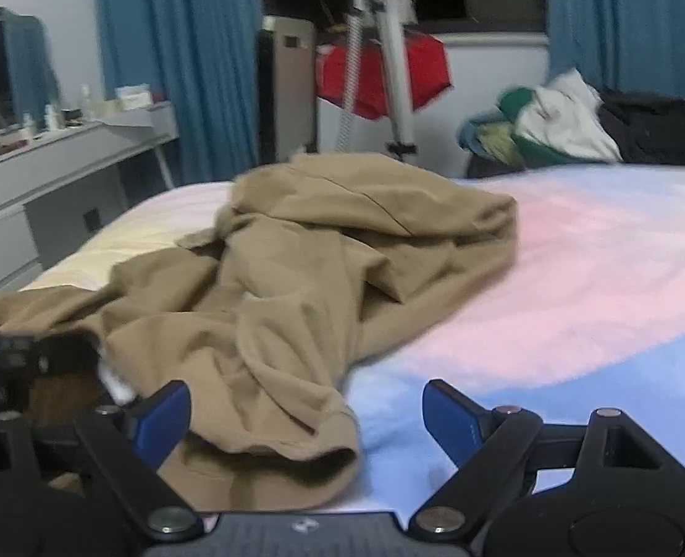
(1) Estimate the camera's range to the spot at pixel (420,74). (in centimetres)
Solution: 121.6 cm
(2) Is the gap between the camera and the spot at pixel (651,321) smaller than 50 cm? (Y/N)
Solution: Y
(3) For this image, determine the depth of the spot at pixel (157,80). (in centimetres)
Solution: 174.3 cm
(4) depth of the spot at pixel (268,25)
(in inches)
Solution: 35.1 in
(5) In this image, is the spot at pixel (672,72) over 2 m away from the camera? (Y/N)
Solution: N
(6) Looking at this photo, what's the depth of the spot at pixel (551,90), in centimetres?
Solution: 113.2 cm
